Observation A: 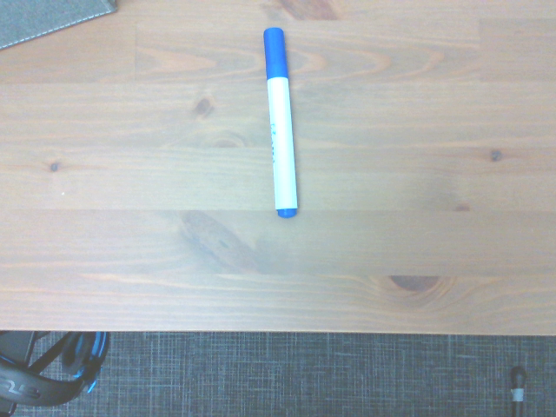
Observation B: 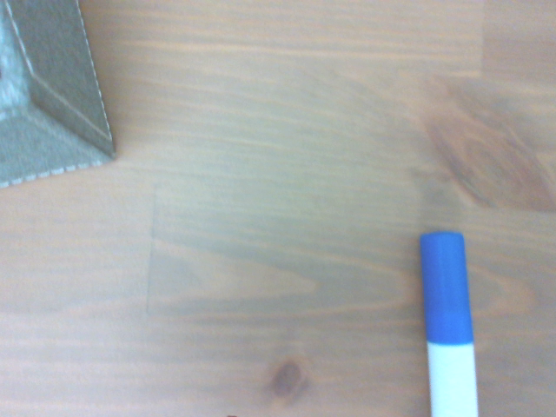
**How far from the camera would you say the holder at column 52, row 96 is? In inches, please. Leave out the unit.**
5.4

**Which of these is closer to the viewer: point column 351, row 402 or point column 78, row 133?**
point column 78, row 133

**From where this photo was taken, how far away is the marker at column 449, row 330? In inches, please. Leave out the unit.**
7.0

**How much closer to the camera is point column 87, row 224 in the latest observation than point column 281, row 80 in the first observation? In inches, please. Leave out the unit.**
7.1

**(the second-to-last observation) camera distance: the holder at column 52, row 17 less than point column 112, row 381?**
Yes.

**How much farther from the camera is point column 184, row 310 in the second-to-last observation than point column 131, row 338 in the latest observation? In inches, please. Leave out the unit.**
7.5

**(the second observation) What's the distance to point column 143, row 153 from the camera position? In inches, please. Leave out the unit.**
7.7

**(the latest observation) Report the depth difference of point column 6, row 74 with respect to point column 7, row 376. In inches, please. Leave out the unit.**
-2.5

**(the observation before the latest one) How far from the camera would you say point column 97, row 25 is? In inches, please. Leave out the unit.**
15.4

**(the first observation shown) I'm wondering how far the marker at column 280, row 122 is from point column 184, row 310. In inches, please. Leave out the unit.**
6.0

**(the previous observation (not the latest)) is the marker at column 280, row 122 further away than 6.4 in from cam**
Yes.

